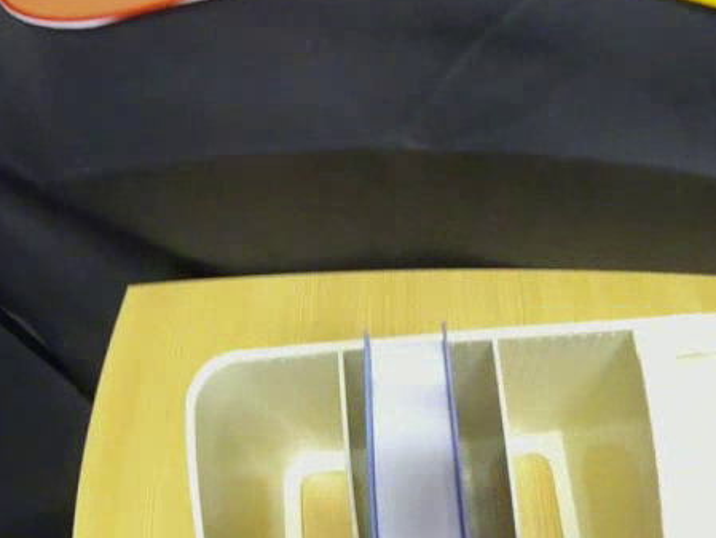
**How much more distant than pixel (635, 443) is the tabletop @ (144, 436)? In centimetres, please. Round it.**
roughly 18 cm

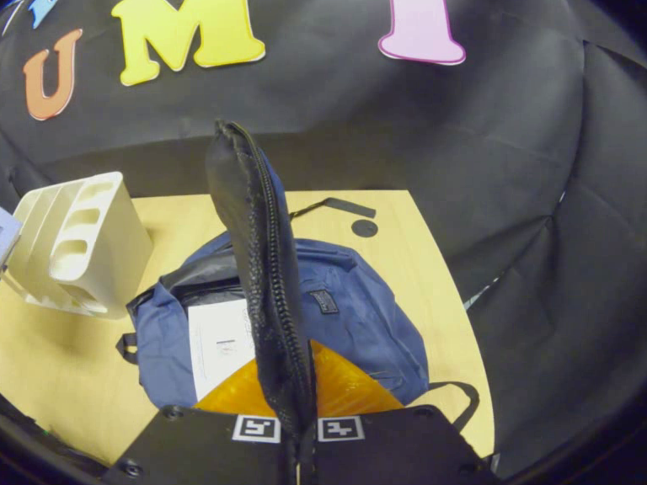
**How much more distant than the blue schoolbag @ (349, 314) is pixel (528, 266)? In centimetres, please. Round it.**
roughly 27 cm

